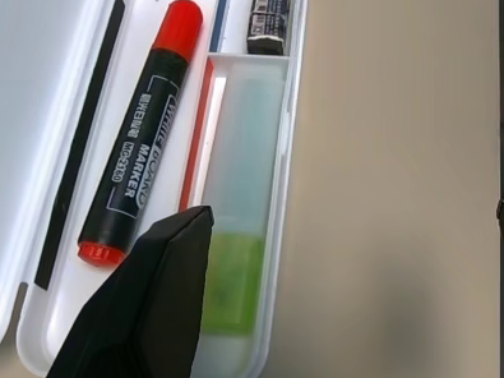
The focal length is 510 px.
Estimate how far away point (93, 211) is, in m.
0.189
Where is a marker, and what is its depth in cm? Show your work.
Pixel: (146, 138)
Opposite edges: (121, 125), (166, 142)
Size in pixels = √((166 - 121)² + (142 - 125)²) = 48 px
Physical size ≈ 1.9 cm
Depth = focal length × physical size / size in pixels = 510 × 1.9 / 48 = 20.2 cm
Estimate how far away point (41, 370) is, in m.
0.176
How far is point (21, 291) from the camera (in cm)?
18.5
